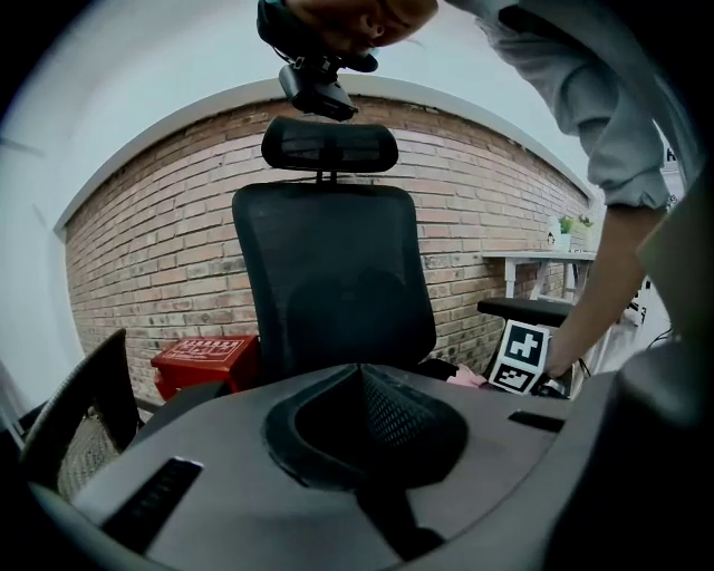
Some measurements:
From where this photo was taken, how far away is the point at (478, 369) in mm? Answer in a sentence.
The picture puts the point at (478, 369) at a depth of 739 millimetres.

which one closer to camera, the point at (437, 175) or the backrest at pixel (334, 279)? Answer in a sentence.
Comparing the point at (437, 175) and the backrest at pixel (334, 279), the smaller distance from the camera belongs to the backrest at pixel (334, 279).

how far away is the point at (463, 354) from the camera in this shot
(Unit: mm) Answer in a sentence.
Along the camera's viewing axis, the point at (463, 354) is 707 millimetres out.

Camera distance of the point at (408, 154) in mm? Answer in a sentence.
The range from the camera to the point at (408, 154) is 579 millimetres.

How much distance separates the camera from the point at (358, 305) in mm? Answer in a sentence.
In camera coordinates, the point at (358, 305) has a depth of 415 millimetres.

